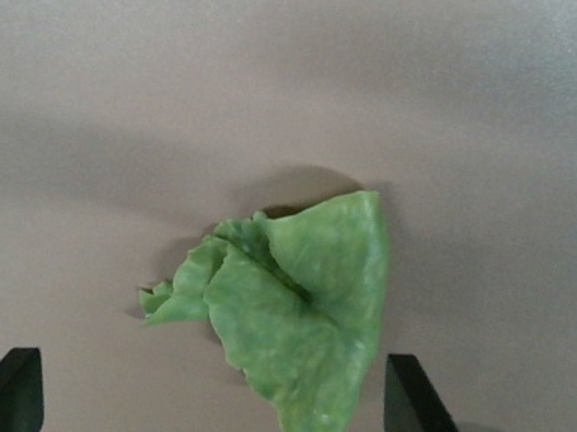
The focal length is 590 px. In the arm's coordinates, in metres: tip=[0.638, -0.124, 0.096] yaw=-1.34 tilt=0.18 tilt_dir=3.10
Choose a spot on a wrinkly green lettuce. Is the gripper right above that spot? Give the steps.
Wrinkly green lettuce: at (288, 289)
Where the gripper would land: (237, 255)
Gap right in the image ≈ 0.021 m
Gap up in the image ≈ -0.015 m
Image right, in the arm's axes = (cos(yaw), sin(yaw)) = (cos(-1.34), sin(-1.34)) = (0.229, -0.973)
Image up, in the arm's axes = (-sin(yaw), cos(yaw)) = (0.973, 0.229)
Move = gap right × image right + gap up × image up = 0.021 × (0.229, -0.973) + (-0.015) × (0.973, 0.229) = (-0.010, -0.024) m
New position = tip + move = (0.638, -0.124) + (-0.010, -0.024) = (0.628, -0.148) m
Length of the move = √((-0.010)² + (-0.024)²) = 0.026 m
Lined up (within 0.02 m)? 0.026 ≥ 0.02, so no
